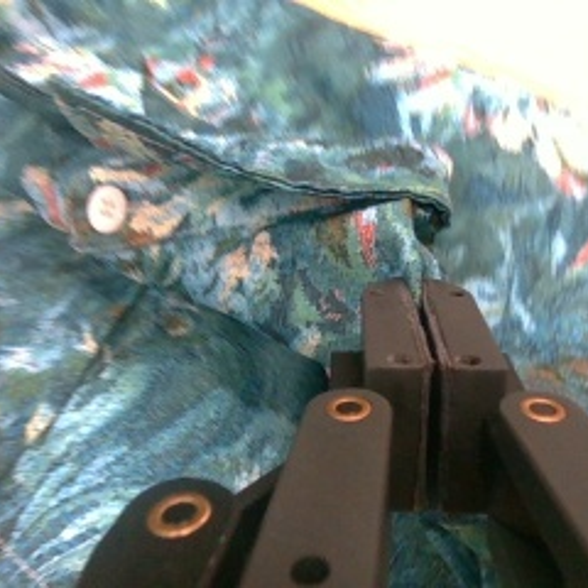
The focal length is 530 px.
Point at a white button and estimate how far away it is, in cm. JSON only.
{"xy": [106, 207], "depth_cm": 15.9}
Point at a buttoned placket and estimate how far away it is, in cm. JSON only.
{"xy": [216, 209], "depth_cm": 15.2}
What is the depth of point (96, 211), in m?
0.159
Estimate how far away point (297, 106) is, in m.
0.219
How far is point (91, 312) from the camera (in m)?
0.158
